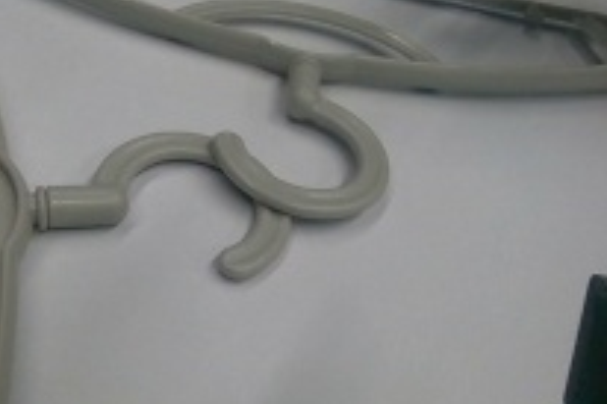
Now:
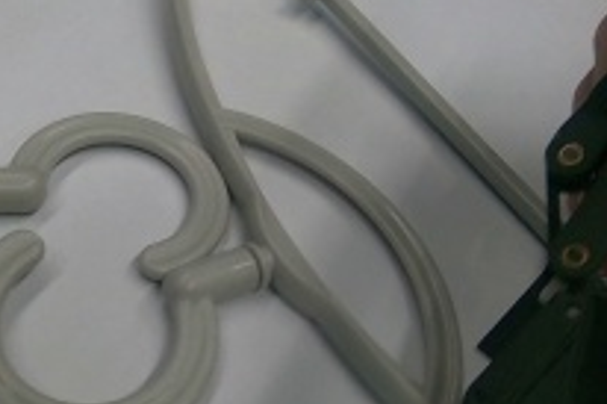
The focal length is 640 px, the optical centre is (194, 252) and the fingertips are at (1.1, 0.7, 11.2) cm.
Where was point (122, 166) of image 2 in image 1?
[189, 179]
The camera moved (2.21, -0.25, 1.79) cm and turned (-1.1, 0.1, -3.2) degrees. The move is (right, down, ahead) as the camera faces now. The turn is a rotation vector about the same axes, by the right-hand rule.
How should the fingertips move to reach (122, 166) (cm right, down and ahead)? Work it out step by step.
Match in image 1: (189, 179)
Lens distortion: small
With the camera's turn undone = (189, 179) rotated by (1.1, -0.1, 3.2) degrees = (192, 166)
Parallax in x = 192 - 122 = 70 px
Pixels from centre = 192 - 194 = -2 px
Depth = (focal length × move right - pixels from centre × move ahead) / parallax = (640 × 2.21 - (-2) × 1.79) / 70 = (1414.4 - (-3.58)) / 70 = 1417.98 / 70 = 20.3 cm
Right of the camera = (x - centre x) × depth / focal length = (122 - 194) × 20.3 / 640 = -2.3 cm
Down from the camera = (y - centre y) × depth / focal length = (166 - 252) × 20.3 / 640 = -2.7 cm
Offset = (right, down, depth) - fingertips = (-2.3, -2.7, 20.3) - (1.1, 0.7, 11.2) = (-3.4, -3.4, 9.1) cm
Between the fingers? no
